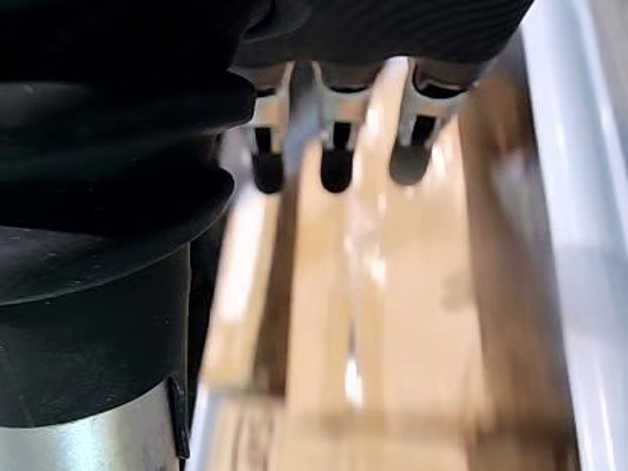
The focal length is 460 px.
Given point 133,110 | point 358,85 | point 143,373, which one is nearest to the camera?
point 133,110

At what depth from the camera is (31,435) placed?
0.068 m

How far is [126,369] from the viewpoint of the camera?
0.069 m

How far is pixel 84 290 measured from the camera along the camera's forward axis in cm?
6.0

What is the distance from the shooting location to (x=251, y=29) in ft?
0.219

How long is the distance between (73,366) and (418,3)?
79mm

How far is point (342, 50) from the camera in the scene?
0.297 ft

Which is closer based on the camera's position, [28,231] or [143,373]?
[28,231]

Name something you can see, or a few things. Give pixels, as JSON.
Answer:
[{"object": "grey bin", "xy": [599, 249]}]

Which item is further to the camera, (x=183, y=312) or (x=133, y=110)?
(x=183, y=312)

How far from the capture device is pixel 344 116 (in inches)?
5.33

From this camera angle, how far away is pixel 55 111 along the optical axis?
4.5cm

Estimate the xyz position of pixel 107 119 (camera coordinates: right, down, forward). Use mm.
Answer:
(-22, -12, 48)

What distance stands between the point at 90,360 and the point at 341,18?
6.9 centimetres

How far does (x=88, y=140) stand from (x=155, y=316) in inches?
1.30

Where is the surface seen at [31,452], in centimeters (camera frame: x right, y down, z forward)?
(-4.5, 3.4, 6.9)

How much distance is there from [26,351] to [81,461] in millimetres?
23

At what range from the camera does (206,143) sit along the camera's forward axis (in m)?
0.066
